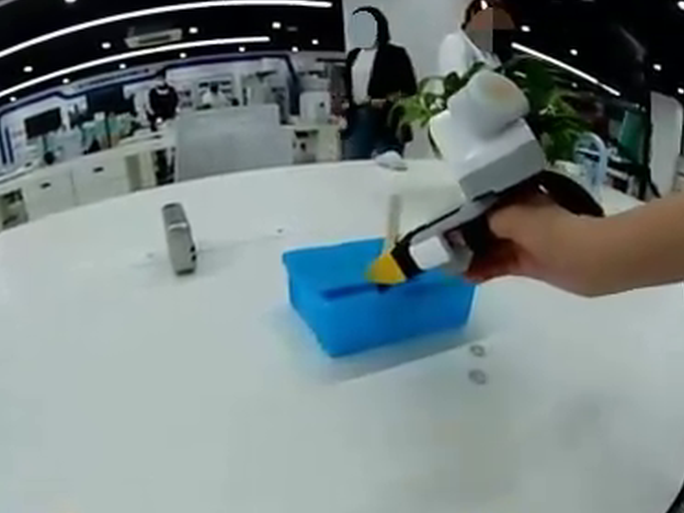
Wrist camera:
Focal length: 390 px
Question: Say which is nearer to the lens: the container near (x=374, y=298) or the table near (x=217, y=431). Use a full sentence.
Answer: In the depth comparison of the container near (x=374, y=298) and the table near (x=217, y=431), the closer one is the table.

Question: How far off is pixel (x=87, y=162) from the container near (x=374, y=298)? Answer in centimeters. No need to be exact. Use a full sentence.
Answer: A straight line from the container near (x=374, y=298) to pixel (x=87, y=162) would be 241 cm long.

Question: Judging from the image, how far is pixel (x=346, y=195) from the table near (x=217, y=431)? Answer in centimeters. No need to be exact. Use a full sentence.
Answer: The direct distance between pixel (x=346, y=195) and the table near (x=217, y=431) works out to 63 cm.

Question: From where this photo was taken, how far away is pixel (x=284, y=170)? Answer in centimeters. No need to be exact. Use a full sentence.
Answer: The depth of pixel (x=284, y=170) is 108 cm.

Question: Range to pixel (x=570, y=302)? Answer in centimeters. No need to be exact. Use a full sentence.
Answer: The scene depth at pixel (x=570, y=302) is 43 cm.

